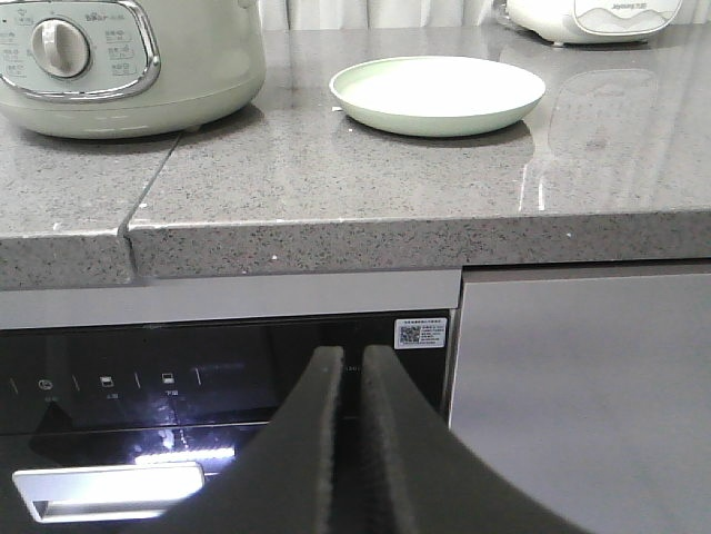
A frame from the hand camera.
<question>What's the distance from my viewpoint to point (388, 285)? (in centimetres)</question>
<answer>39.8</answer>
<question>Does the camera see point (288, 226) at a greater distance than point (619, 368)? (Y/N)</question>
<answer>N</answer>
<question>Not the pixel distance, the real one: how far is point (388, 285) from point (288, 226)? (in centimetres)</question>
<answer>8.9</answer>
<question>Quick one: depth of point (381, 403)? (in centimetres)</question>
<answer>9.2</answer>
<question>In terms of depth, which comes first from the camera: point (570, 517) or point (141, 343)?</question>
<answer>point (141, 343)</answer>
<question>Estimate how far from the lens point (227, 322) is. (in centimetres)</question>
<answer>41.0</answer>
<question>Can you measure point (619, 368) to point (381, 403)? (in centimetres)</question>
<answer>42.0</answer>
